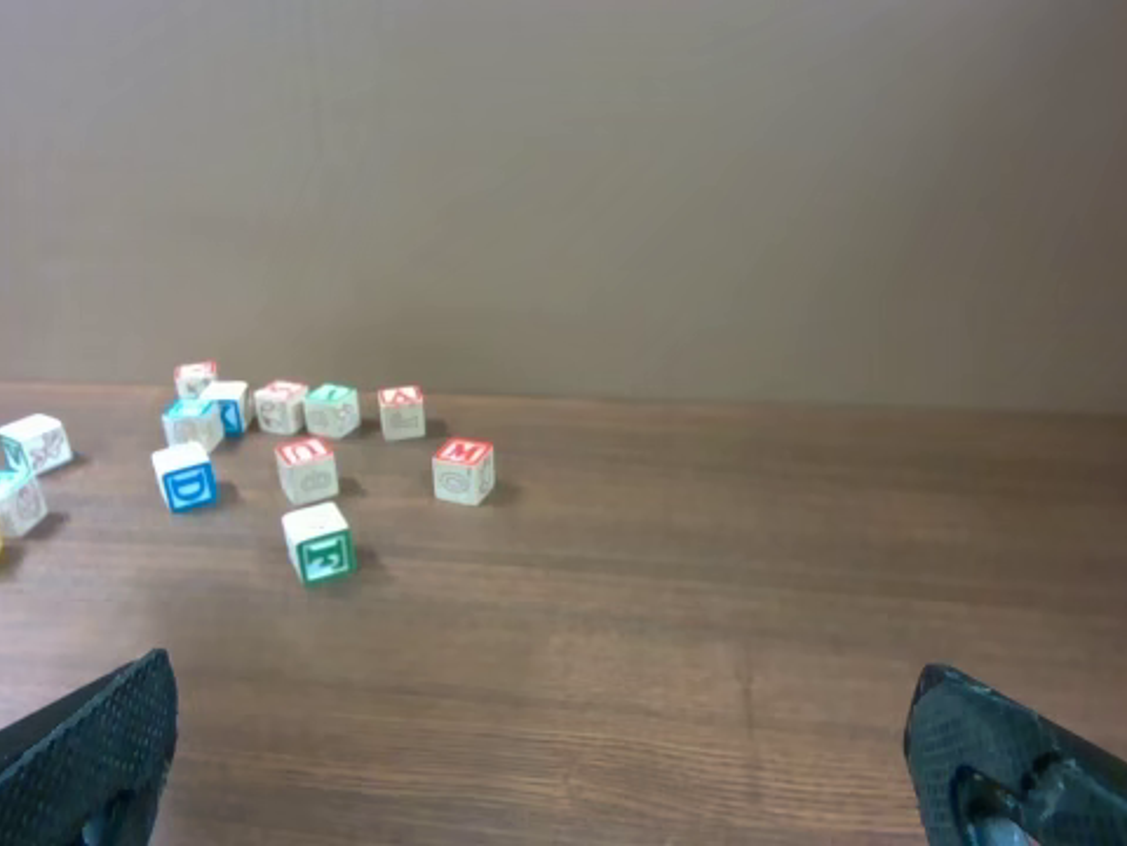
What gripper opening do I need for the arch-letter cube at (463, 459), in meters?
Approx. 0.039m

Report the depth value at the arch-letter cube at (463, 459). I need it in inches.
Approx. 18.9in

